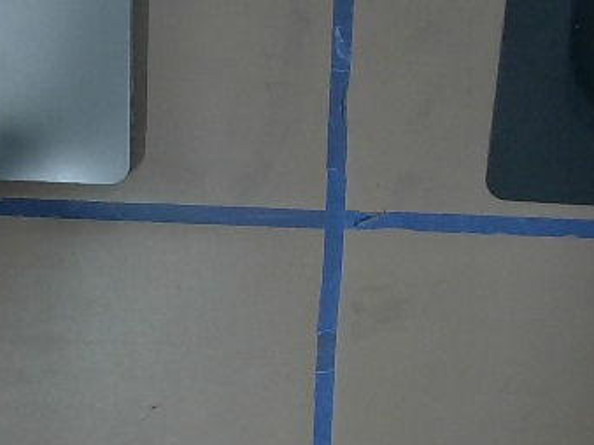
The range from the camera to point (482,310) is 43.7 cm.
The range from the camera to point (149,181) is 42.0 cm.
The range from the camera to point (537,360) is 44.3 cm.
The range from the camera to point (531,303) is 43.6 cm.
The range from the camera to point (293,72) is 40.9 cm.
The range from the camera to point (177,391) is 44.6 cm.
